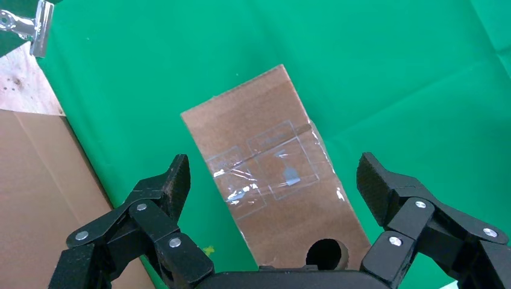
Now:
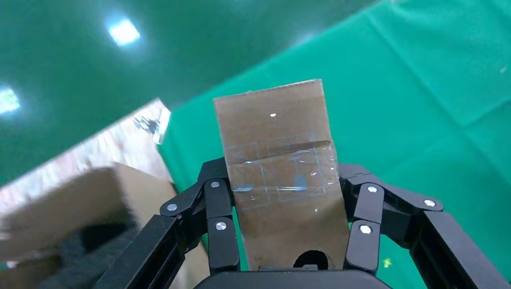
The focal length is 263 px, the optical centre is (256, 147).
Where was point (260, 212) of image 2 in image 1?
moved
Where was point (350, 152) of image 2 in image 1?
[329, 83]
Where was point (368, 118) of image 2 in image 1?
[363, 30]
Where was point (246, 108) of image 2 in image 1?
moved
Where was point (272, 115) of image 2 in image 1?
moved
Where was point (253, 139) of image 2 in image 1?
moved
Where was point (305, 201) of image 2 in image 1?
moved
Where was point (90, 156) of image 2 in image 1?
out of view
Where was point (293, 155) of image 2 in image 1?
moved
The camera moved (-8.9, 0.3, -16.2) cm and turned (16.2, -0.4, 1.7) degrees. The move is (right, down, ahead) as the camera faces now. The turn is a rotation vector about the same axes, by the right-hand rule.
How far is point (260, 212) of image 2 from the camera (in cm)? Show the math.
In image 1: it moved, so can't triangulate
Estimated depth ≈ 12.1 cm
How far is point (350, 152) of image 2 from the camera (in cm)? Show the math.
In image 1: (329, 83)
Lens distortion: small
Corrected for the turn = (329, 83) rotated by (-16.2, 0.4, -1.7) degrees = (328, 156)
Parallax in x = 328 − 350 = -22 px
Pixels from centre = 328 − 256 = 72 px
Depth = (focal length × move right − pixels from centre × move ahead) ÷ parallax = (263 × (-8.9) − 72 × (-16.2)) ÷ (-22) = (-2340.7 − (-1166.4)) ÷ (-22) = -1174.3 ÷ (-22) = 53.4 cm
